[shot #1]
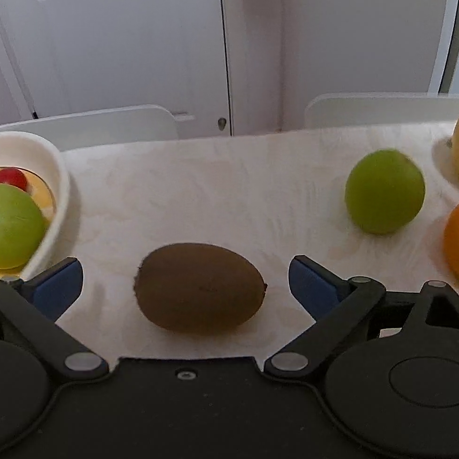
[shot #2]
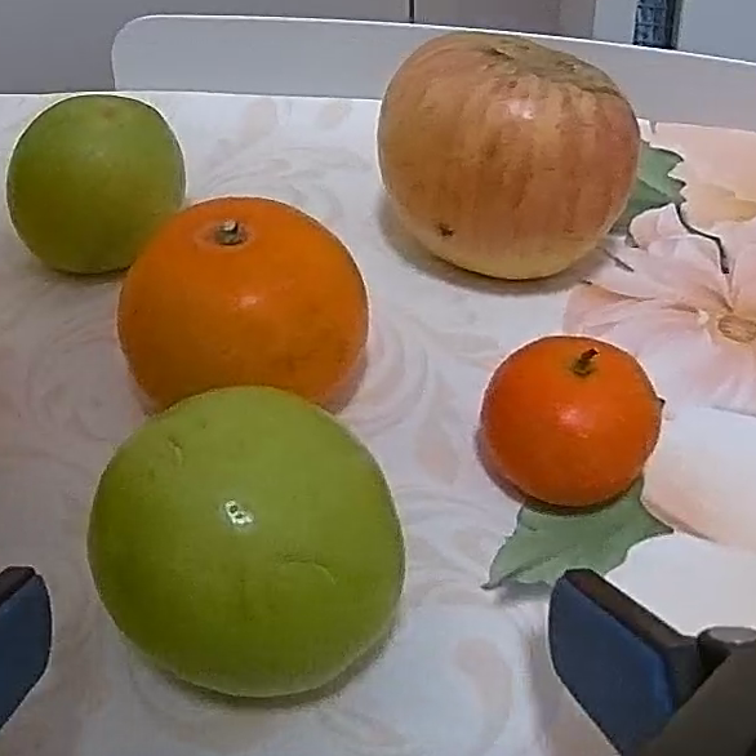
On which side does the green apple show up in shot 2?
left

